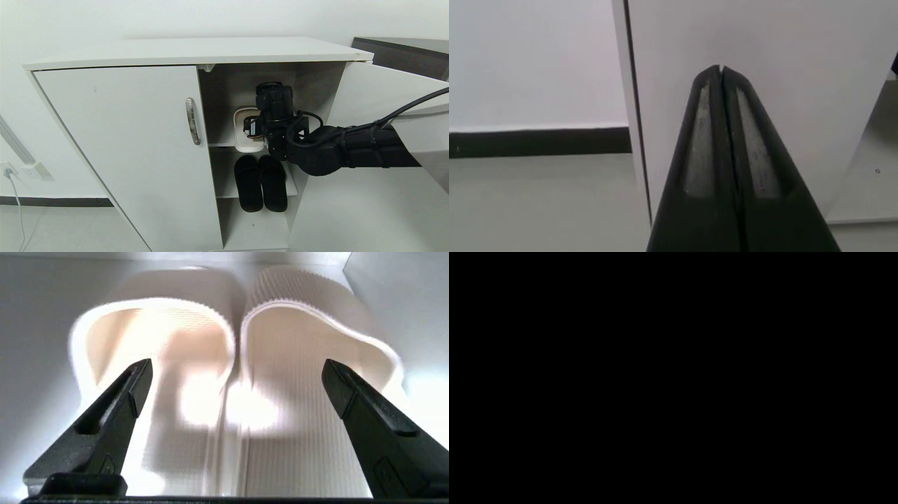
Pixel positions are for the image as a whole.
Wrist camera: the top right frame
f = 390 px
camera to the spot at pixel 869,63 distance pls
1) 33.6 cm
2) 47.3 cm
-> 1
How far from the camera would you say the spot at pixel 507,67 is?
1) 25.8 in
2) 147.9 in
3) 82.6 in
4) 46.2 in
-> 1
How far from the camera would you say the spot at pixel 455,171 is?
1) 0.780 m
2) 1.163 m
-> 1
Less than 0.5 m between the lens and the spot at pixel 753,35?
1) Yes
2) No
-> 1
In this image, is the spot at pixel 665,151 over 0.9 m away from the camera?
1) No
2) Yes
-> 1
